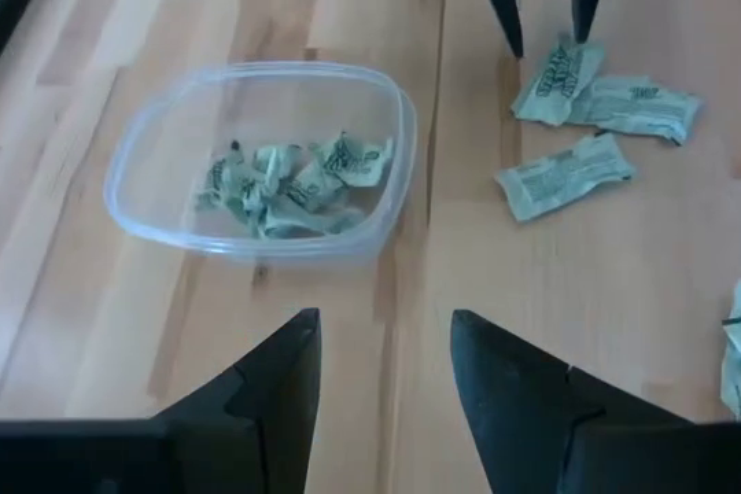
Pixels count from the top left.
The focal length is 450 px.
Should the hand be moved left or right to match up with the container seen at <262, 103>?

left

vertical gripper-frame offset to the container seen at <262, 103>, in centimeters? Leave out the unit. Use signs: + is up.

4.7

What is the remaining forward travel for the fingers to reach the container seen at <262, 103>, in centimeters? Leave out the unit.

19.1

